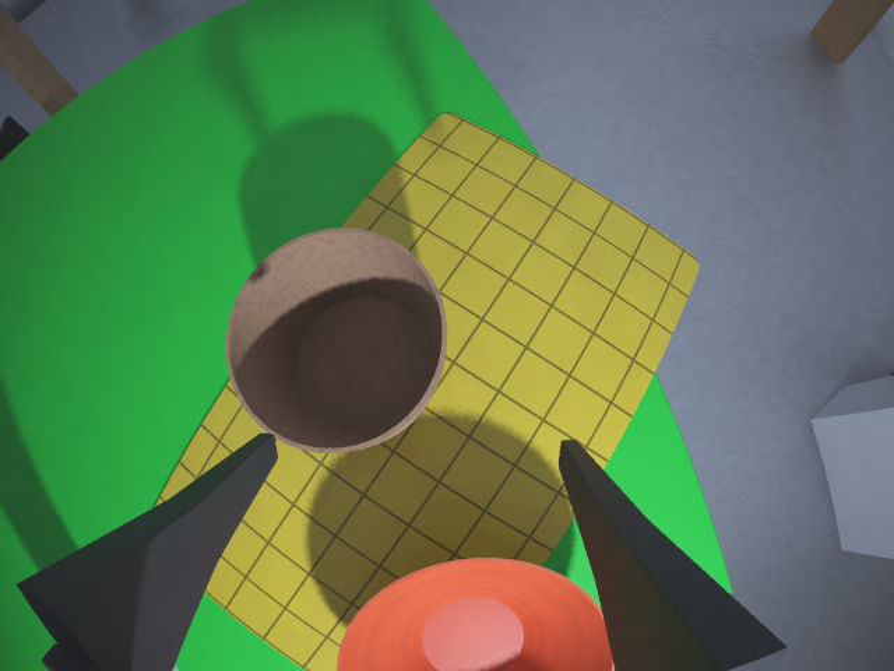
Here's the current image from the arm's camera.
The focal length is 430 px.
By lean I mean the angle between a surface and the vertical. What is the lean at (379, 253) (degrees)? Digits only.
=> 2
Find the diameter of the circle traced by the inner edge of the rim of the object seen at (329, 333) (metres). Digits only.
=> 0.11
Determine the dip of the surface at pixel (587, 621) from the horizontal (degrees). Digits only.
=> 58
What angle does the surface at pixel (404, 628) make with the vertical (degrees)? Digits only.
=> 42
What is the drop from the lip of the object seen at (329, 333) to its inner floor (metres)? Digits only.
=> 0.08
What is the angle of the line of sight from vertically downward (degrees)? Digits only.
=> 14
